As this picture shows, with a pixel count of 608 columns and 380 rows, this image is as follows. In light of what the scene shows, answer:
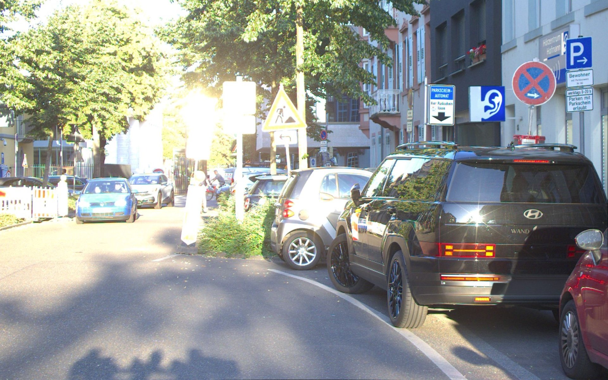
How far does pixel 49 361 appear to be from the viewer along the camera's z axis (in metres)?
8.47

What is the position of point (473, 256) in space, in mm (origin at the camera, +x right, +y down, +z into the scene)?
(1472, 595, 9303)

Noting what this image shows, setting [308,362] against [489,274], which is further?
[489,274]

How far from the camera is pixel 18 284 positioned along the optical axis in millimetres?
14051

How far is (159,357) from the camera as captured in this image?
8764 millimetres

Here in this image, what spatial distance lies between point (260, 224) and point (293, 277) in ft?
16.2

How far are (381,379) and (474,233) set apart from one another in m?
1.93

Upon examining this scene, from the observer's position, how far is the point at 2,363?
8.40 m

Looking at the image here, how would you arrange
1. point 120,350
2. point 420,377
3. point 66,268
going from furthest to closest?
point 66,268 → point 120,350 → point 420,377

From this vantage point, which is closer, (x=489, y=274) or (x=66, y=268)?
(x=489, y=274)

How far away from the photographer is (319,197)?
16291 millimetres

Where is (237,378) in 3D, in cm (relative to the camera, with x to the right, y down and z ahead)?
(-47, 139, 792)

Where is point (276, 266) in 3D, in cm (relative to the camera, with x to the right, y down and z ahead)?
(-41, 125, 1716)

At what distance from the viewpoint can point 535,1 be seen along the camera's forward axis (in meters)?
24.4

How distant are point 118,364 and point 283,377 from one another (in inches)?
54.3

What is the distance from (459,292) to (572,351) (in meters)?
1.39

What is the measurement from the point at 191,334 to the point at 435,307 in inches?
87.9

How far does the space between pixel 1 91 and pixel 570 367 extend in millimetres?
23772

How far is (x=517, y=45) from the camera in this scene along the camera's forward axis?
2586cm

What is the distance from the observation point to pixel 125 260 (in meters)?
18.4

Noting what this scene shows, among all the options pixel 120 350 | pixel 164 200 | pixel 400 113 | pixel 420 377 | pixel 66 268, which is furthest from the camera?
pixel 164 200

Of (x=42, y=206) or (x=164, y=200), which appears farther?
(x=164, y=200)

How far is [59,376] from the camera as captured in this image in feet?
26.1
